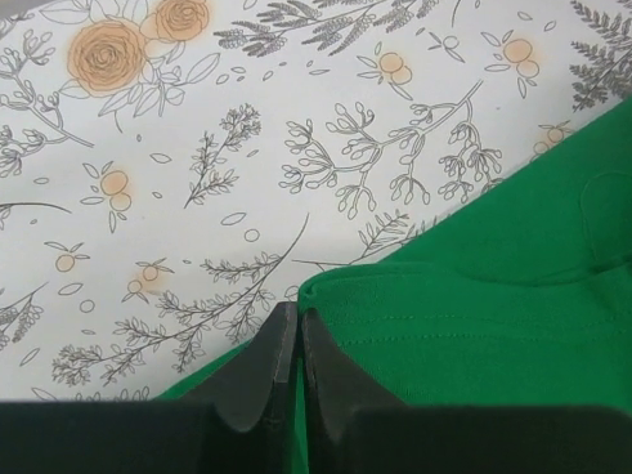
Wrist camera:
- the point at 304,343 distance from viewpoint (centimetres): 11
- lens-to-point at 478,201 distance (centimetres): 22
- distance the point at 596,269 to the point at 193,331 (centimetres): 17
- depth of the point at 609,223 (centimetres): 21
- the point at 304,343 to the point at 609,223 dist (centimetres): 16
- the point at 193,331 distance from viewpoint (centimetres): 21
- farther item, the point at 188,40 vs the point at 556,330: point at 188,40
